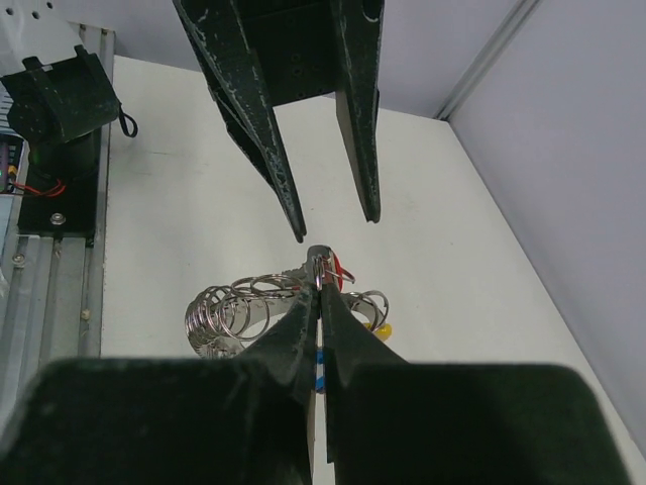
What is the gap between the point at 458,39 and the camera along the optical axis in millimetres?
810

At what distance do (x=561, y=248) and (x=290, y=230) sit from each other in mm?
502

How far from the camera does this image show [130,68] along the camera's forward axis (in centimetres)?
60.9

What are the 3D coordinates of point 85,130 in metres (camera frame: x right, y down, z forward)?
(-0.238, -0.114, 0.387)

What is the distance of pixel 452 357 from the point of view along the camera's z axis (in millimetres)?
535

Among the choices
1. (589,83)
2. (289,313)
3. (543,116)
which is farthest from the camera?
(543,116)

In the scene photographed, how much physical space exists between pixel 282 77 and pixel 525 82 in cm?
76.1

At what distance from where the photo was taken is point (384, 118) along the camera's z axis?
32.31 inches

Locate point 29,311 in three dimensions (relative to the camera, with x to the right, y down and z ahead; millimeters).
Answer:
(-280, 63, 369)

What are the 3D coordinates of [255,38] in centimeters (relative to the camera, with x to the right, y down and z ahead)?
(-2.9, -8.7, 16.6)

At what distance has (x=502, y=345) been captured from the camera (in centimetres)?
58.4

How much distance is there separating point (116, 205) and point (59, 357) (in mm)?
185

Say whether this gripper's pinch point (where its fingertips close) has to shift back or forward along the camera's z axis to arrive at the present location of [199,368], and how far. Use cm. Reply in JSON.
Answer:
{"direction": "back", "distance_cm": 11.6}

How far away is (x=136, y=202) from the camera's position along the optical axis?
478 mm

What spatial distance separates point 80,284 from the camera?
0.402 metres

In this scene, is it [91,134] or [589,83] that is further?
[589,83]

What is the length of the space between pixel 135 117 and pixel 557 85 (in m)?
0.724

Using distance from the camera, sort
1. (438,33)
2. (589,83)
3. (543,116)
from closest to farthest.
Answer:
(589,83) < (543,116) < (438,33)

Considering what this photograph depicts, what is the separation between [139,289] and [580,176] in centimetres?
71.3

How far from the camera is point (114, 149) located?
1.674ft

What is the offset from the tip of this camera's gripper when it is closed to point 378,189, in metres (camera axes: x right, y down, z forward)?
(0.023, -0.040, 0.012)

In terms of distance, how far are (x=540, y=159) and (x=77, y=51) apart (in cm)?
74.6

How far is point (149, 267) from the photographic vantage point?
439mm

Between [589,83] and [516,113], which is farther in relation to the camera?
[516,113]

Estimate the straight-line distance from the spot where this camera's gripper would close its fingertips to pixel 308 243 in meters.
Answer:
0.400

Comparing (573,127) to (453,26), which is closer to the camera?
(573,127)

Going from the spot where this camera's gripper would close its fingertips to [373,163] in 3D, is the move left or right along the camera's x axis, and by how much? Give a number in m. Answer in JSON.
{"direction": "right", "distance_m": 0.021}
